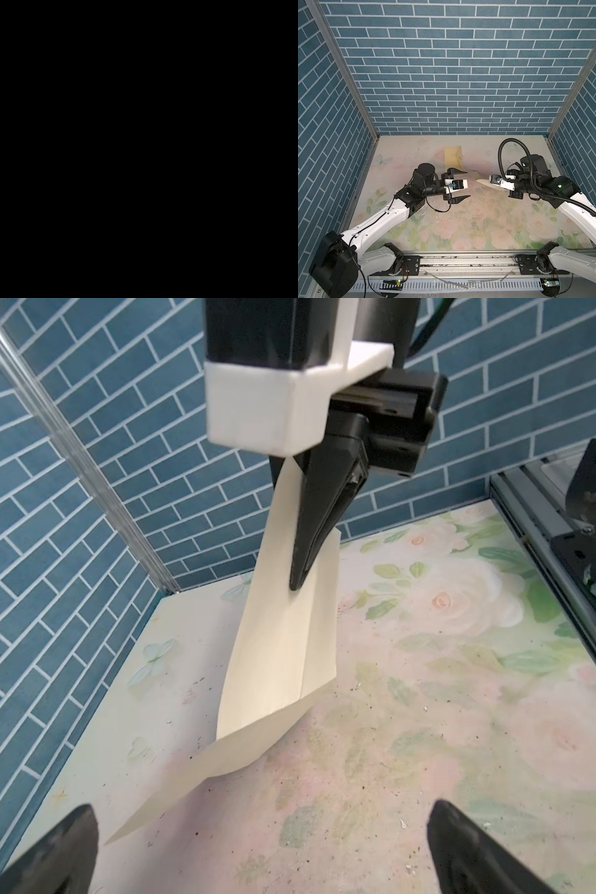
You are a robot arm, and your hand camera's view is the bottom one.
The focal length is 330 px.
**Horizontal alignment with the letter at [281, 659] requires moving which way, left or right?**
To grasp the letter at [281, 659], the jaws have to slide right.

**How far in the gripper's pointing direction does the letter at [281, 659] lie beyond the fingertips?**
In the gripper's forward direction, the gap from the tips to the letter at [281, 659] measures 4.7 inches.

